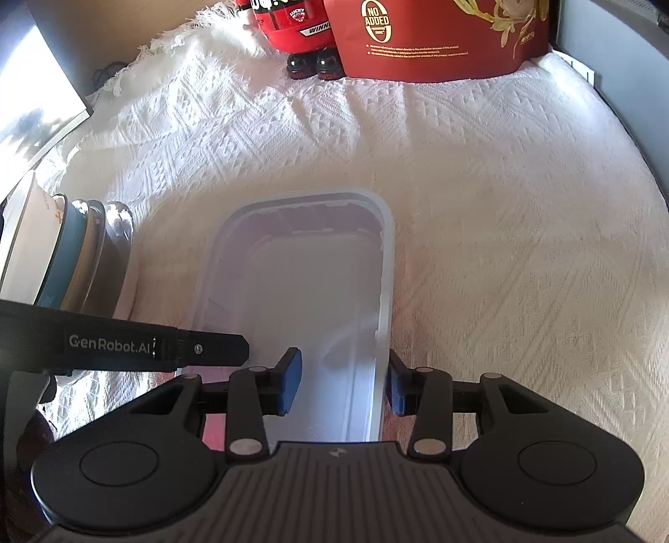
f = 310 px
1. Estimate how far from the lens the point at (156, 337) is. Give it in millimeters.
about 125 mm
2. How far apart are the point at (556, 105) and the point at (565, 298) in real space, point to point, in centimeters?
about 19.9 cm
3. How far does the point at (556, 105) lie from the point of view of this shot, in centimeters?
about 20.7 cm
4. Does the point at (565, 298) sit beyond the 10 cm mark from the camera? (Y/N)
Y
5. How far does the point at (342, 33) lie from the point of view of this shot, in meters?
about 0.237 m
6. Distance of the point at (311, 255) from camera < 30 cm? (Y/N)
Y
